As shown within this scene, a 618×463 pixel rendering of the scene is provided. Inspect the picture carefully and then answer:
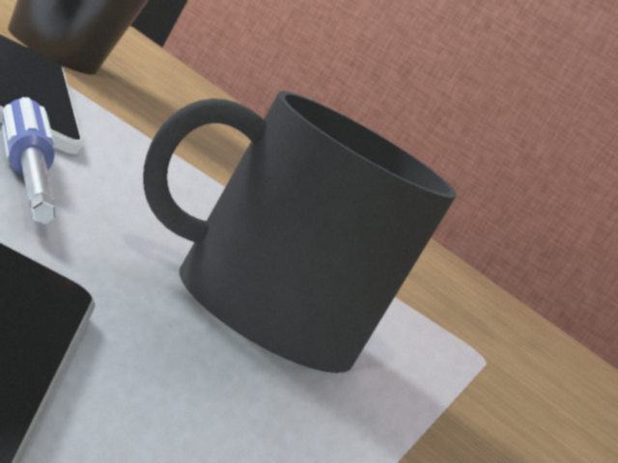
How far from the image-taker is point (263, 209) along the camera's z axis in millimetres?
520

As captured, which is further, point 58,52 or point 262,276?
point 58,52

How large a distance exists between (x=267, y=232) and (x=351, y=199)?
3.6 cm

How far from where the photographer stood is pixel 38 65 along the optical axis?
2.370ft

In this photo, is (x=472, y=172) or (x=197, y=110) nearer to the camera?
(x=197, y=110)

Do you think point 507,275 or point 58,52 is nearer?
point 58,52

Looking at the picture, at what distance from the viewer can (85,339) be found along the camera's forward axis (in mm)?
439

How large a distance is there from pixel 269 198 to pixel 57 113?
0.576 feet

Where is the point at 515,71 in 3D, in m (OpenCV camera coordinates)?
(0.148, -0.115, 0.961)

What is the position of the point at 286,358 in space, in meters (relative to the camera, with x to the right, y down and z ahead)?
(-0.009, 0.050, 0.527)

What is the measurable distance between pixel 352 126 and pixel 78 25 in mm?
263

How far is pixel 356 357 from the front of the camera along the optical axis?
554 mm

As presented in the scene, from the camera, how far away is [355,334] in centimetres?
53.8

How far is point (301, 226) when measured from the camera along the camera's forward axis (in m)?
0.514

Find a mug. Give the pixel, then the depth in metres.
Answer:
(300, 227), 0.514 metres

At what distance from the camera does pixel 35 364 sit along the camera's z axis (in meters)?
0.381

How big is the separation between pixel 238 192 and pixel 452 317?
24.0 cm

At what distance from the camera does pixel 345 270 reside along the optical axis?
51.8 cm
